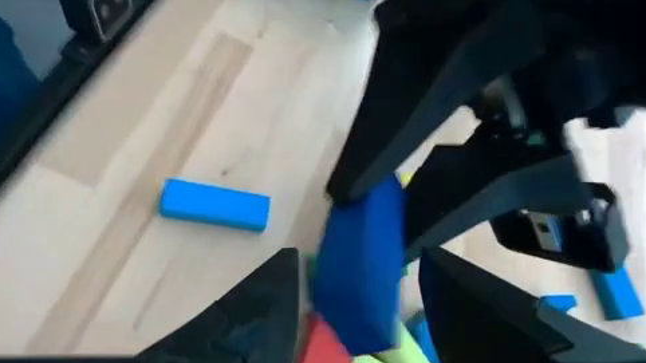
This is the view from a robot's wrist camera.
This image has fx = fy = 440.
Nudge the green block located at (x=405, y=358) a little leftward in the picture: are the blue block located at (x=197, y=202) and the green block located at (x=405, y=358) then closer together or further apart? Answer in JSON.
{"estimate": "closer together"}
If the image gets a direction arrow showing which way the blue block located at (x=197, y=202) must move to reach the gripper, does it point left or right? Answer in JSON.
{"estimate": "right"}
